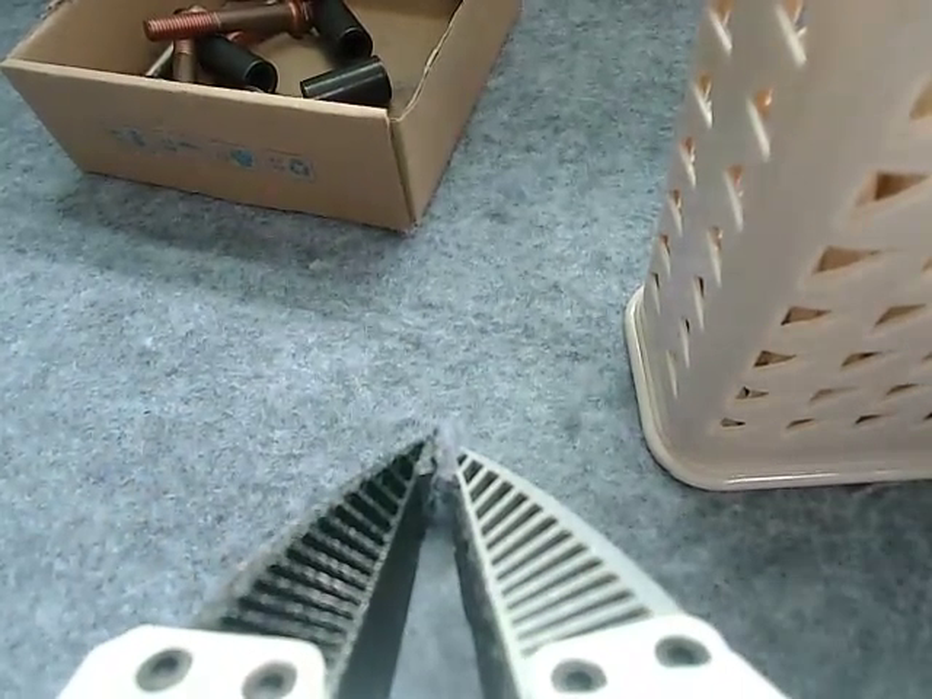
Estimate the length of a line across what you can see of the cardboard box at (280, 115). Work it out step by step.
Physical size ≈ 16.3 cm
Endpoints: (37, 115), (469, 115)
Size in the image = 469 - 37 = 432 px
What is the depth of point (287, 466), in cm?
19.5
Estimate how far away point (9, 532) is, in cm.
19.1
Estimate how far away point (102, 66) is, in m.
0.265
